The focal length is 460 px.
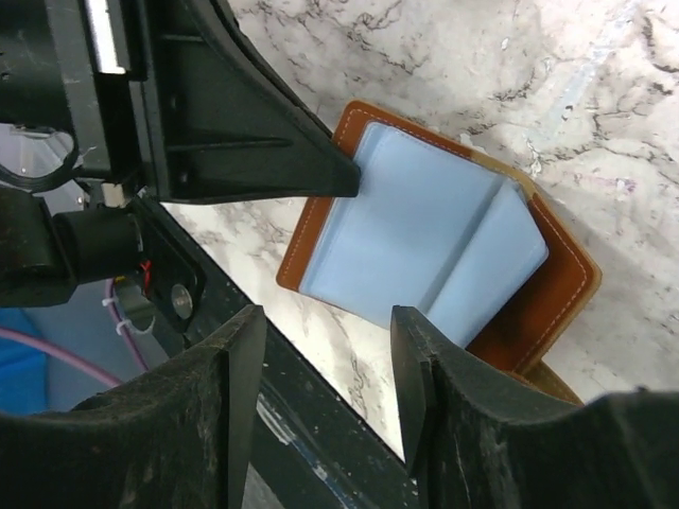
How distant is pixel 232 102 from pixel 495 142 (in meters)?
0.114

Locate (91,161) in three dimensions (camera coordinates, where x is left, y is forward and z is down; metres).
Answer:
(0.088, 0.165, -0.033)

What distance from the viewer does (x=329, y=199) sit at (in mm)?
212

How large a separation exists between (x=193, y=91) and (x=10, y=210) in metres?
0.234

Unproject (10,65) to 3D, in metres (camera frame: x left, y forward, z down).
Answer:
(0.113, 0.159, -0.065)

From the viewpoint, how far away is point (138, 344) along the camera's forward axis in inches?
18.58

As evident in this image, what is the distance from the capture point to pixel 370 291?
22.5cm

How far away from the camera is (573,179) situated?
7.30 inches

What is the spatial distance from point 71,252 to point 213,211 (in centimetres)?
12.0

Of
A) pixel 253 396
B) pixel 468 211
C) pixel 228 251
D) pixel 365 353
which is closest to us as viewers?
pixel 253 396

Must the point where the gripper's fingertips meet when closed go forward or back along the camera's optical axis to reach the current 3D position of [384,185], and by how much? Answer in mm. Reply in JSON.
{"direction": "forward", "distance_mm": 53}

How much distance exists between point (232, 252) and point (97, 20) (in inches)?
8.32

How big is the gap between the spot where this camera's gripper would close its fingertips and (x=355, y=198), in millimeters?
74

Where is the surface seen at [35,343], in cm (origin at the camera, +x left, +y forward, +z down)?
(21.1, 32.1, 6.2)

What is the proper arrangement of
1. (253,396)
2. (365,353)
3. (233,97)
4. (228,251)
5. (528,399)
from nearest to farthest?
1. (528,399)
2. (253,396)
3. (233,97)
4. (365,353)
5. (228,251)

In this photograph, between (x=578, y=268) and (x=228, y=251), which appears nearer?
(x=578, y=268)

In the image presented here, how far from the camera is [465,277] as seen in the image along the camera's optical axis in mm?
207

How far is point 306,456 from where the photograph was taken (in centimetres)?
32.7

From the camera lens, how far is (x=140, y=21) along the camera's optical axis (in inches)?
6.01

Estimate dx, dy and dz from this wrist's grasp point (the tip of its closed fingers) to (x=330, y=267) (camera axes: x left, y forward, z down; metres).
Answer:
(0.001, 0.075, -0.013)

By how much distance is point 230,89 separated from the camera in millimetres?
177

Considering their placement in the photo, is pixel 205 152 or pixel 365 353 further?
pixel 365 353

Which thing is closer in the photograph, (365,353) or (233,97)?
(233,97)

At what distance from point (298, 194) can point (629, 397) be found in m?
0.176

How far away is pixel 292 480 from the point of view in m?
0.342

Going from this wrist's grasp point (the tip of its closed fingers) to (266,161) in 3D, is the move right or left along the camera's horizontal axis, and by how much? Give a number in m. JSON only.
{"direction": "left", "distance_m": 0.027}

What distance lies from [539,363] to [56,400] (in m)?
0.725
